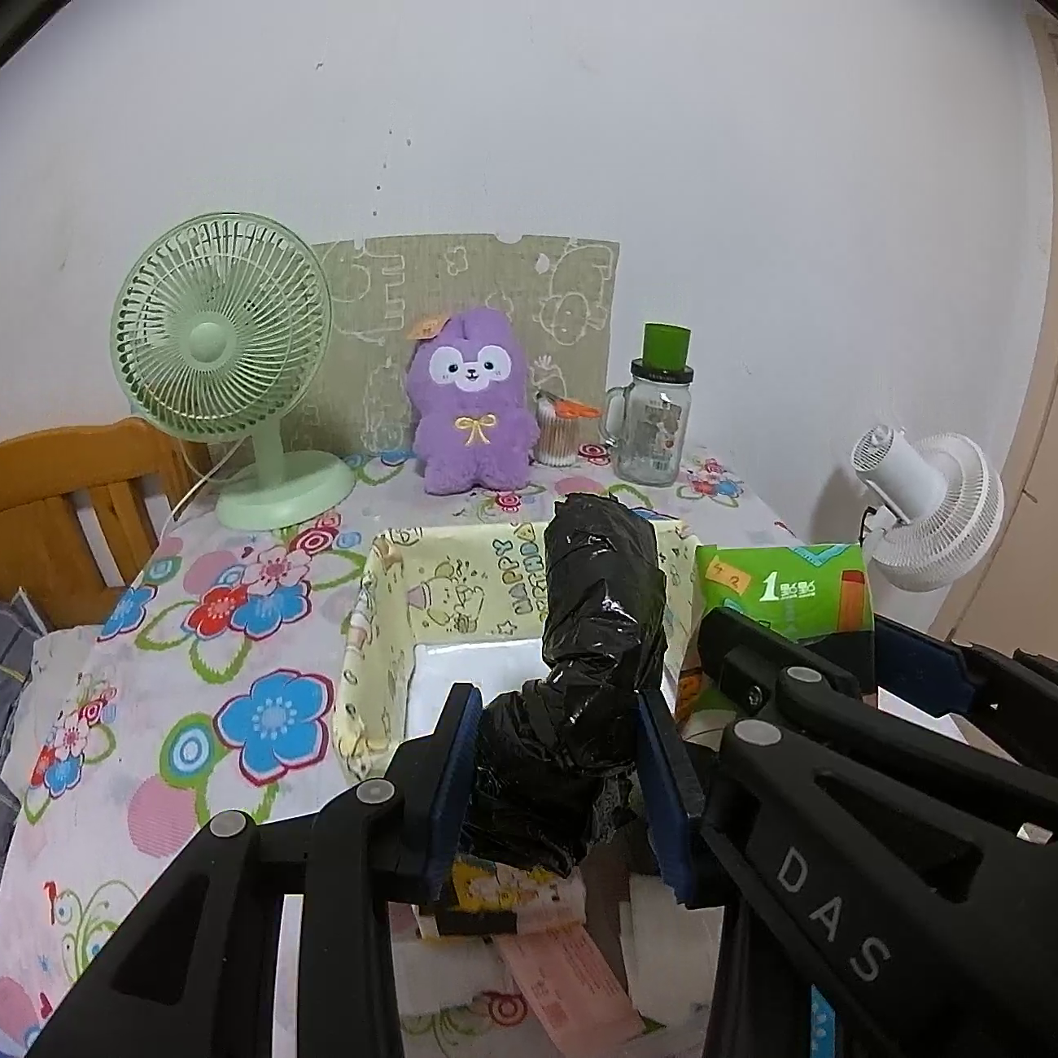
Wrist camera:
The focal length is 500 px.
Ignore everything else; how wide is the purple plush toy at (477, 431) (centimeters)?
12.0 cm
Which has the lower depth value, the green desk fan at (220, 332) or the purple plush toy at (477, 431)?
the green desk fan
